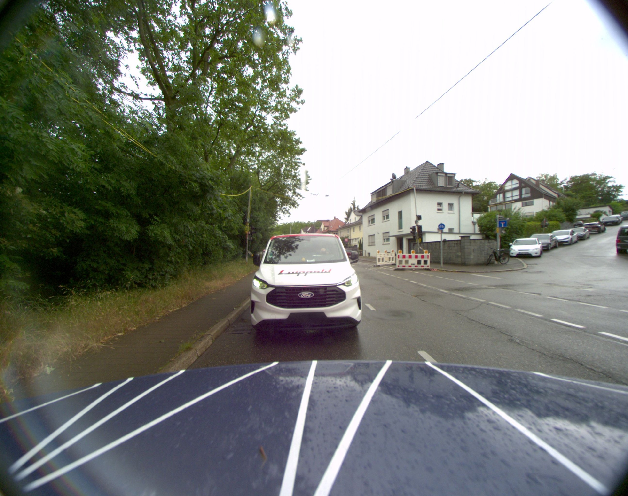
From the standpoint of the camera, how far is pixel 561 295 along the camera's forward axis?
22.5 feet

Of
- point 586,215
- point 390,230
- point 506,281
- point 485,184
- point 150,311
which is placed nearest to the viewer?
point 150,311

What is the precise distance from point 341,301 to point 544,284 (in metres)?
10.2

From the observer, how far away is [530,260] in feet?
54.6

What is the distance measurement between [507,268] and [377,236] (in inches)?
734

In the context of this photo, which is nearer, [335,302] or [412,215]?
[335,302]

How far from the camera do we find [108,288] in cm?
580

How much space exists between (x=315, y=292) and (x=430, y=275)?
10.8m

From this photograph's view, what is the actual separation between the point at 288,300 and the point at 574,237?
34537mm

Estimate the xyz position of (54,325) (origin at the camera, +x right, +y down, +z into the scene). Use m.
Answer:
(-4.51, 1.30, 3.81)

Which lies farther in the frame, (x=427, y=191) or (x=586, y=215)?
(x=586, y=215)

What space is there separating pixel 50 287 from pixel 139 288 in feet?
6.78

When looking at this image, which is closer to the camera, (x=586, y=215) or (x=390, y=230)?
(x=390, y=230)

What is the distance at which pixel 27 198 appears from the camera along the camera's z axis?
3.79m

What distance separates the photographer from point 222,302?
662cm

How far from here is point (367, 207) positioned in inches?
1296

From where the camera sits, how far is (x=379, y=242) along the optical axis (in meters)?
30.9

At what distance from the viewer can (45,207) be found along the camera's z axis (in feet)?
15.3

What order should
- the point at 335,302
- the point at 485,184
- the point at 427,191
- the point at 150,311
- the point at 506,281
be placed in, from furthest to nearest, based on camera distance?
the point at 485,184 > the point at 427,191 > the point at 506,281 > the point at 150,311 > the point at 335,302

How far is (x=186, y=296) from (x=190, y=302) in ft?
0.72

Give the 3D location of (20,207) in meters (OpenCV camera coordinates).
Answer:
(-4.44, -0.65, 3.32)

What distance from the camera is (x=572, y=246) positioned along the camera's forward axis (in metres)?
22.0

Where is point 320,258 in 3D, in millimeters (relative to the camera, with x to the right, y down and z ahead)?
(110, 171, 4792)
